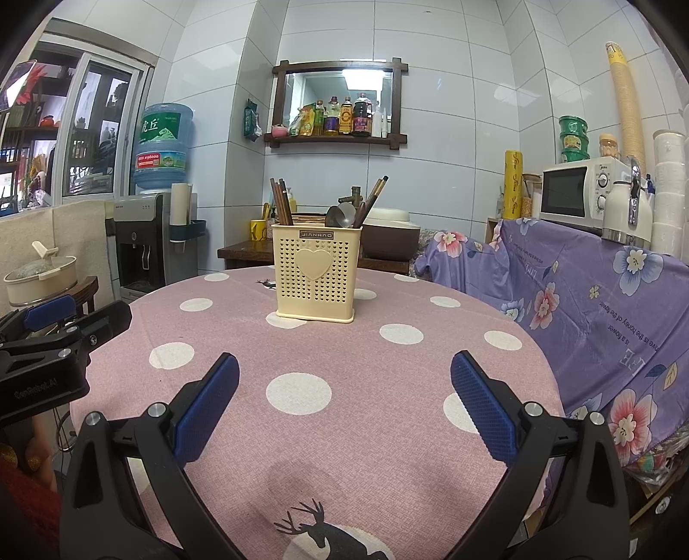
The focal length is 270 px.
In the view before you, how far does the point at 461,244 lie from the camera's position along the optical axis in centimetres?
91.4

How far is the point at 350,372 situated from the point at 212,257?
1061mm

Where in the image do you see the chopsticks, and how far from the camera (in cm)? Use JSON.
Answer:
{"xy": [282, 203], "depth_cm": 45.2}

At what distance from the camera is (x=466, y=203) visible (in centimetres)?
131.3

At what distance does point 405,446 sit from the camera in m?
0.192

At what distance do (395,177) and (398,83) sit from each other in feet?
1.858

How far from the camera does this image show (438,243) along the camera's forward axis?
0.959 metres

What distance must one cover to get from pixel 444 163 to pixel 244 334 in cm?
133.8

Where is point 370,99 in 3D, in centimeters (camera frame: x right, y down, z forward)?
(14.2, -100.1, 123.5)

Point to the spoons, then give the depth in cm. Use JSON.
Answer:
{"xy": [338, 216], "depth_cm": 44.2}

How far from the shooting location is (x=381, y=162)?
131.7 centimetres

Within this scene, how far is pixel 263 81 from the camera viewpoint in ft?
3.731

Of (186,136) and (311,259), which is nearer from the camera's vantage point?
(311,259)

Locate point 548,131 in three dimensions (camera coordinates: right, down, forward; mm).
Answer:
(996, -716, 850)

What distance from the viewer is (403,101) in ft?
3.951

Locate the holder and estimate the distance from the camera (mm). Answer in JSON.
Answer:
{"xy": [317, 276], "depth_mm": 421}

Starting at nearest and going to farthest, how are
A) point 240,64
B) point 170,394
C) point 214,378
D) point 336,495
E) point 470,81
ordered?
point 214,378 < point 336,495 < point 170,394 < point 240,64 < point 470,81

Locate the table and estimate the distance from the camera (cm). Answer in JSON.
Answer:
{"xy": [388, 452], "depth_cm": 18.6}

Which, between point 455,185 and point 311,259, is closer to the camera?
point 311,259

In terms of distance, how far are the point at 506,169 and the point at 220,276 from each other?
1.326 metres

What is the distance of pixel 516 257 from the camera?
0.950m
